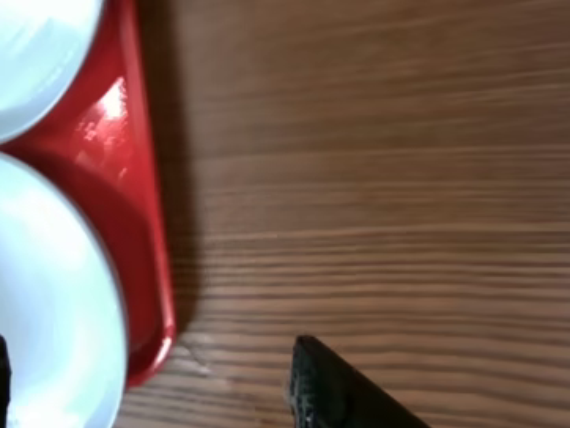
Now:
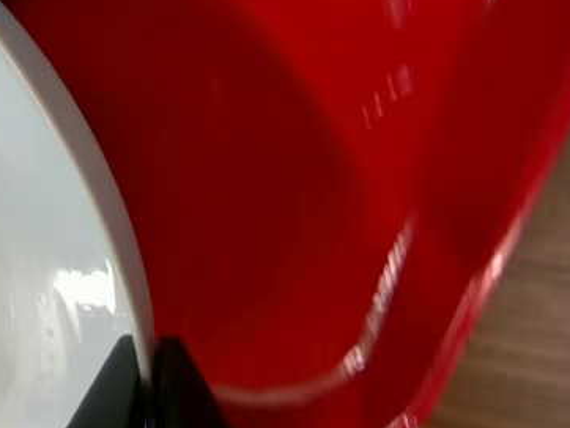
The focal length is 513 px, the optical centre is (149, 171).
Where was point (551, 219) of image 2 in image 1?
[194, 219]
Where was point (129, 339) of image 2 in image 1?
on the gripper
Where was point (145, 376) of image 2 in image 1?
on the gripper
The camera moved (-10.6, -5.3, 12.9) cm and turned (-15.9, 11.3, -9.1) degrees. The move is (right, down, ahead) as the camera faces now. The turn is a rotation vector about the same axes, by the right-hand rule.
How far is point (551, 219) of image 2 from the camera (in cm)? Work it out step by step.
Match in image 1: (194, 219)
Lens distortion: too large to triangulate
Depth ≈ 10.3 cm
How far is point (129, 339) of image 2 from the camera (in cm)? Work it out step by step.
Match in image 1: it moves with the camera, so can't triangulate
Depth ≈ 8.8 cm
